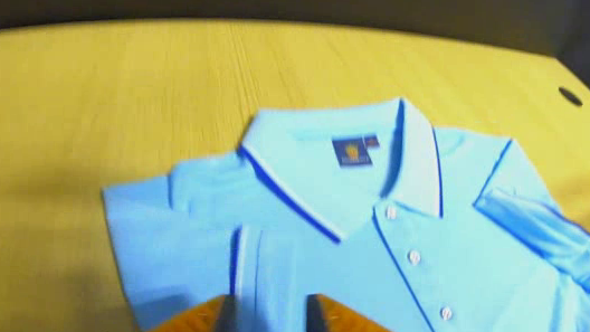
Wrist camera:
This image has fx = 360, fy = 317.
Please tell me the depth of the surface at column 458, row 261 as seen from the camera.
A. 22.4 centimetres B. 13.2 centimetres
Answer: A
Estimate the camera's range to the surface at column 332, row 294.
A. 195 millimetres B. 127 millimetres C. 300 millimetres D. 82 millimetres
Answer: A
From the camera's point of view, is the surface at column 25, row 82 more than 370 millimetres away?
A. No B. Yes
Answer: A
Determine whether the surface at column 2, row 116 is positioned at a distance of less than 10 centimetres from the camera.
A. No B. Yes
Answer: A
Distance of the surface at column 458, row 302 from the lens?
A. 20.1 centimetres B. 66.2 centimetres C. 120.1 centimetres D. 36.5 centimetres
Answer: A
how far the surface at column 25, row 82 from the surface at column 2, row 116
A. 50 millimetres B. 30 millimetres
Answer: A
